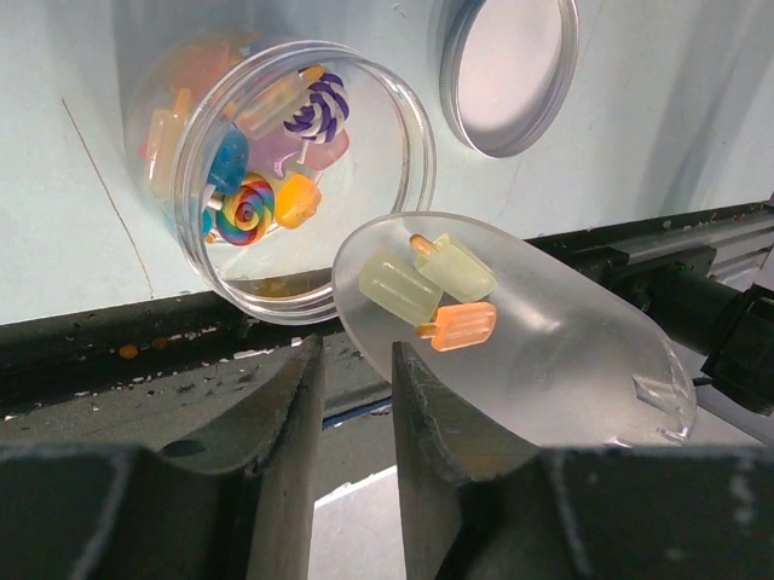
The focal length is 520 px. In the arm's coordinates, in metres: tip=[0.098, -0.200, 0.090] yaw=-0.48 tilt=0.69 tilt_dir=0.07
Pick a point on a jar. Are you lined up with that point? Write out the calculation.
Jar: pixel (221, 97)
Going straight down, the gripper lands at: (301, 306)
Offset right in the image: about -0.017 m
Offset up in the image: about 0.068 m
Image right, in the arm's axes = (cos(yaw), sin(yaw)) = (cos(-0.48), sin(-0.48)) = (0.887, -0.462)
Image up, in the arm's axes = (-sin(yaw), cos(yaw)) = (0.462, 0.887)
Move = offset right * image right + offset up * image up = -0.017 * (0.887, -0.462) + 0.068 * (0.462, 0.887) = (0.016, 0.068) m
Goal = tip + move = (0.098, -0.200) + (0.016, 0.068) = (0.114, -0.132) m
Length of the move = sqrt(0.016^2 + 0.068^2) = 0.070 m
Lined up (within 0.02 m)? 0.070 >= 0.02, so no
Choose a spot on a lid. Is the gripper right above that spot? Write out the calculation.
Lid: pixel (510, 45)
Going straight down, the gripper lands at: (301, 306)
Offset right in the image: about 0.151 m
Offset up in the image: about 0.066 m
Image right, in the arm's axes = (cos(yaw), sin(yaw)) = (cos(-0.48), sin(-0.48)) = (0.887, -0.462)
Image up, in the arm's axes = (-sin(yaw), cos(yaw)) = (0.462, 0.887)
Move = offset right * image right + offset up * image up = 0.151 * (0.887, -0.462) + 0.066 * (0.462, 0.887) = (0.164, -0.011) m
Goal = tip + move = (0.098, -0.200) + (0.164, -0.011) = (0.262, -0.211) m
Length of the move = sqrt(0.164^2 + (-0.011)^2) = 0.164 m
Lined up (within 0.02 m)? 0.164 >= 0.02, so no
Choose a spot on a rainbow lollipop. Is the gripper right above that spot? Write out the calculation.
Rainbow lollipop: pixel (247, 212)
Going straight down, the gripper lands at: (301, 306)
Offset right in the image: about 0.002 m
Offset up in the image: about 0.019 m
Image right, in the arm's axes = (cos(yaw), sin(yaw)) = (cos(-0.48), sin(-0.48)) = (0.887, -0.462)
Image up, in the arm's axes = (-sin(yaw), cos(yaw)) = (0.462, 0.887)
Move = offset right * image right + offset up * image up = 0.002 * (0.887, -0.462) + 0.019 * (0.462, 0.887) = (0.011, 0.016) m
Goal = tip + move = (0.098, -0.200) + (0.011, 0.016) = (0.109, -0.184) m
Length of the move = sqrt(0.011^2 + 0.016^2) = 0.019 m
Lined up (within 0.02 m)? 0.019 < 0.02, so yes
